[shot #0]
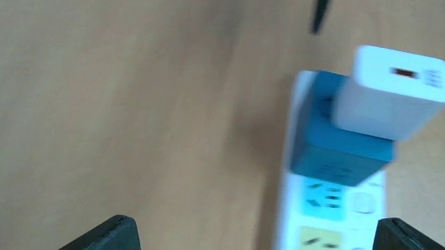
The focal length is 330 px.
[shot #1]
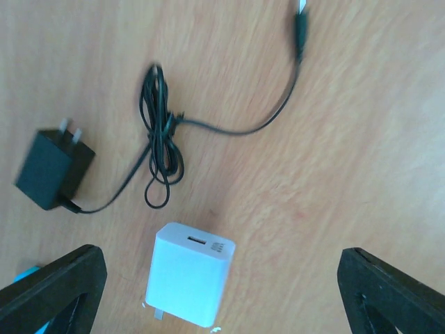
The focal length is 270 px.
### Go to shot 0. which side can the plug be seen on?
Right.

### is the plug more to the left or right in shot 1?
Left.

